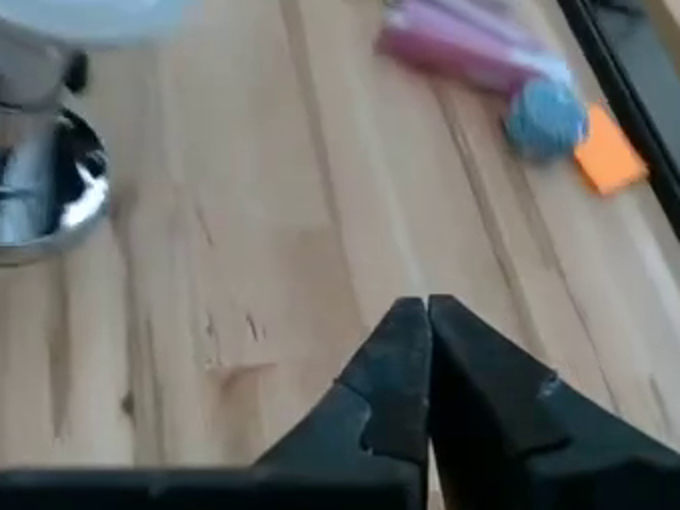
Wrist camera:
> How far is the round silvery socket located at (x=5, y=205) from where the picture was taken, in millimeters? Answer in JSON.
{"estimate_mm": 321}
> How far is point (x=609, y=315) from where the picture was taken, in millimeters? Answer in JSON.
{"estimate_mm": 454}
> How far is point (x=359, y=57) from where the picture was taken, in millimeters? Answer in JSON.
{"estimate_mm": 492}
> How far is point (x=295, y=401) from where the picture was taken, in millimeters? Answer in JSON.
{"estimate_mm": 342}
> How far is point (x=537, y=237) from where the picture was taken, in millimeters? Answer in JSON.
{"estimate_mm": 467}
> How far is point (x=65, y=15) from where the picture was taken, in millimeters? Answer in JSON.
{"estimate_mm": 208}
